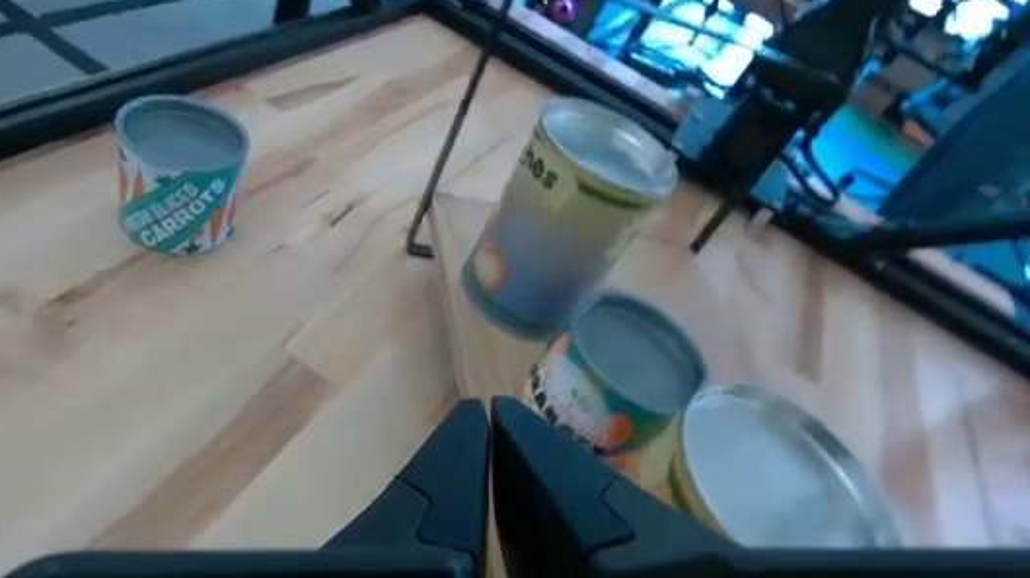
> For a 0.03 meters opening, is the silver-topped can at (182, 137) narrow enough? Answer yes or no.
no
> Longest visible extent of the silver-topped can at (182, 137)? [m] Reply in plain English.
In real life, the silver-topped can at (182, 137) is about 0.08 meters long.
